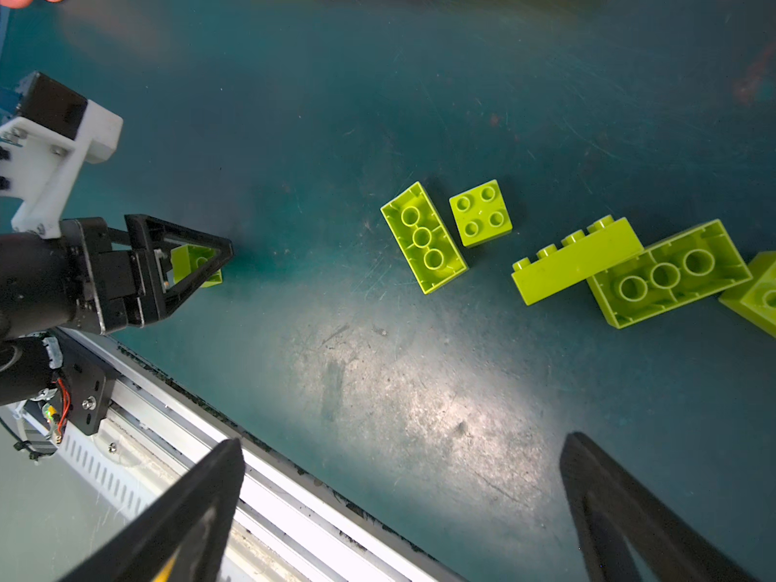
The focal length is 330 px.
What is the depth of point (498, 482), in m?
0.220
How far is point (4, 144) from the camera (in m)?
0.177
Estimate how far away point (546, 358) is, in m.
0.213
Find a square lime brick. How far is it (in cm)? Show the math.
Pixel: (479, 209)
Opposite edges: (472, 189), (489, 240)
Apparent span = sqrt((489 - 472)**2 + (240 - 189)**2) = 54 px
Actual span ~ 3.3 cm
Depth = focal length * actual span / apparent span = 330 * 3.3 / 54 = 20.2 cm
